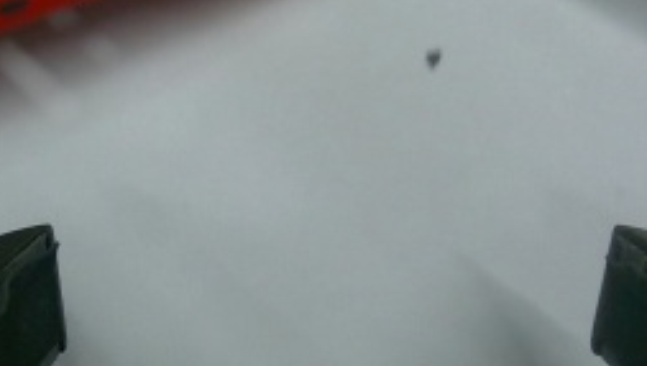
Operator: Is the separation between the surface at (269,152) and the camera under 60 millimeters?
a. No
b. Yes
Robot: a.
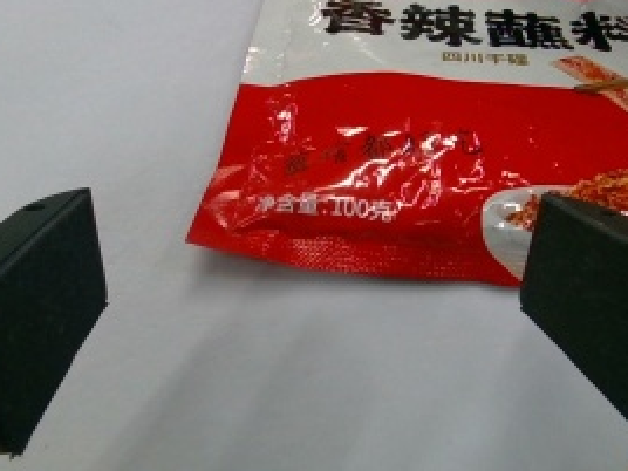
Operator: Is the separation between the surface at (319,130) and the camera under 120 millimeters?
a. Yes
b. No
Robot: b.
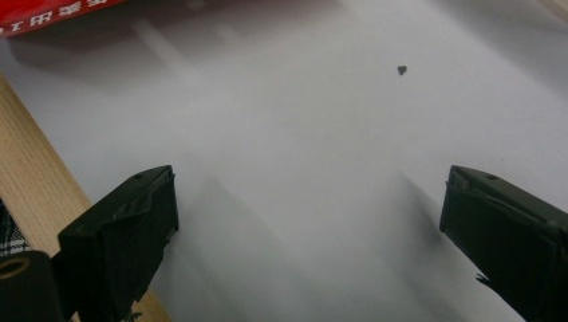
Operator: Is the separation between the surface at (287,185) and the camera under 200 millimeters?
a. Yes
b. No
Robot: a.
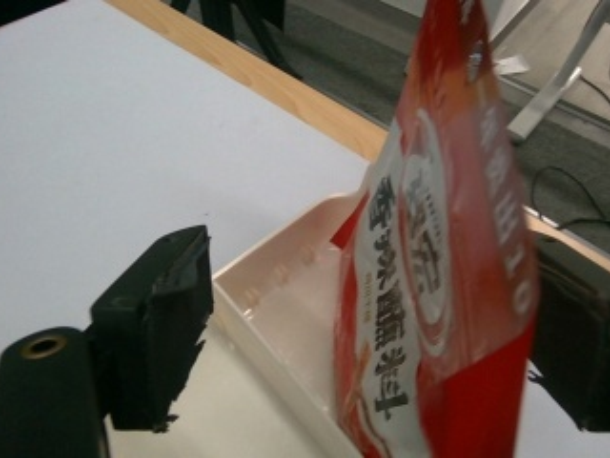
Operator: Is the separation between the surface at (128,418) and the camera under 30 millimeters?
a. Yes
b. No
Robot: b.
